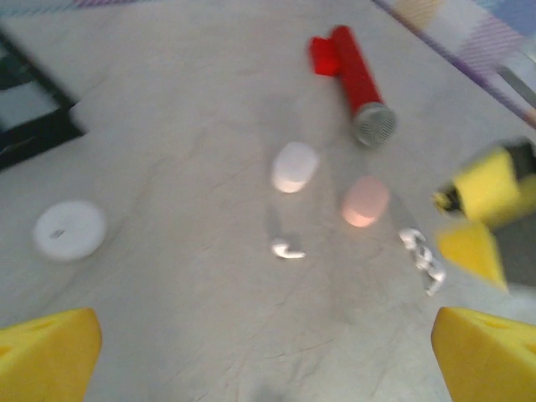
width of the pink case @ (365, 201)? In centimetres, please. A rough figure will do.

4 centimeters

Is the pink case @ (365, 201) or the red cylinder @ (356, 79) the nearer one?

the pink case

